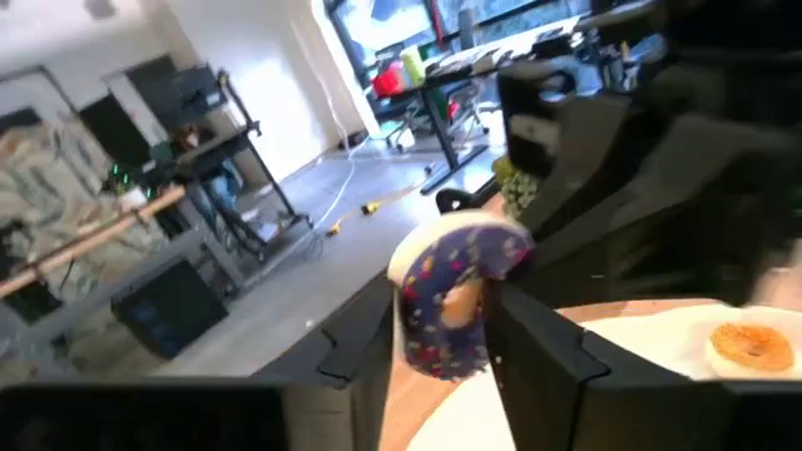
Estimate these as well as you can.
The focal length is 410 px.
Laying a cloth over one half of the frame, right or left, which half leaves the small orange donut at x=749, y=345 covered?
Answer:
right
Viewed from the camera, which direction does the small orange donut at x=749, y=345 move if it trades places with the cream underside at x=416, y=247: right or left?
Answer:
left
Would a depth camera at this viewpoint give the small orange donut at x=749, y=345 a greater depth reading than the cream underside at x=416, y=247?
Answer:
yes
